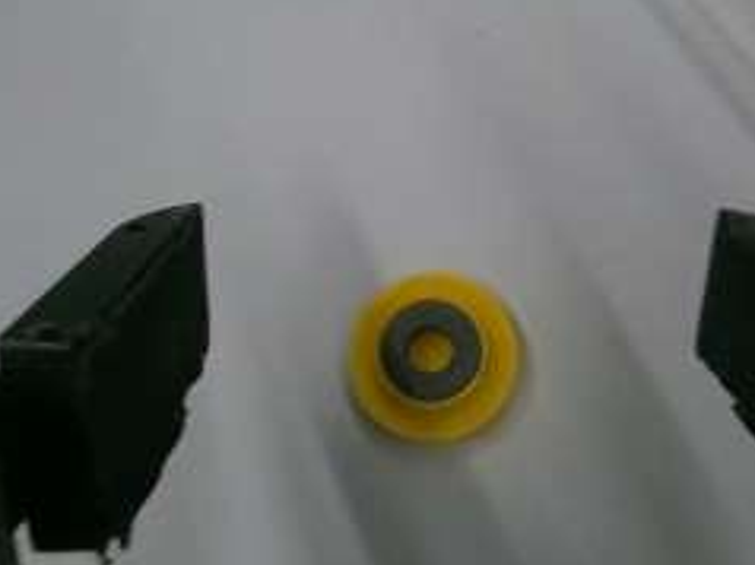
Before I do anything, I need to know how wide the small yellow wheel at x=436, y=344 is.
3.0 centimeters
How far from the camera would you say the small yellow wheel at x=436, y=344 is?
12.6 centimeters
